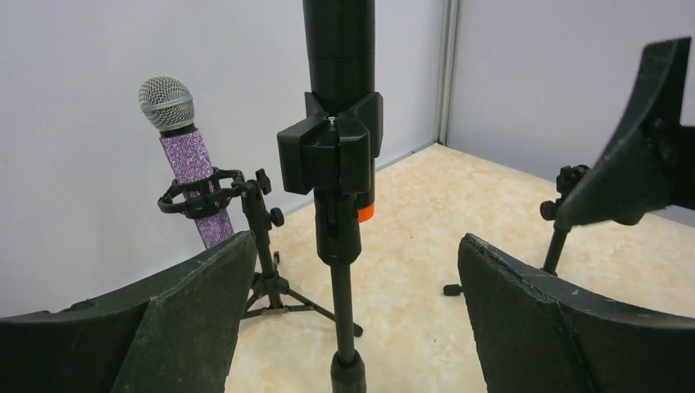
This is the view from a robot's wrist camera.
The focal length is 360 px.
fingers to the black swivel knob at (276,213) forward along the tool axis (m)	0.156
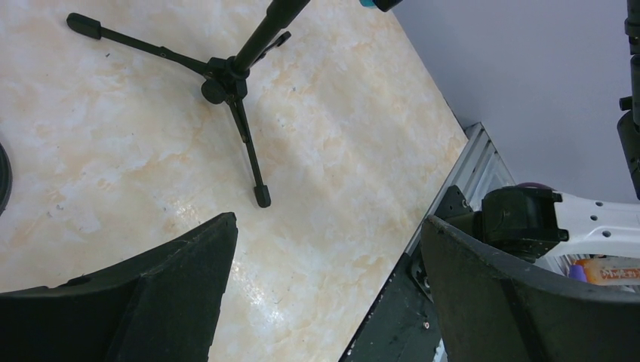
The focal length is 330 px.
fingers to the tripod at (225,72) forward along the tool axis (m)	0.176
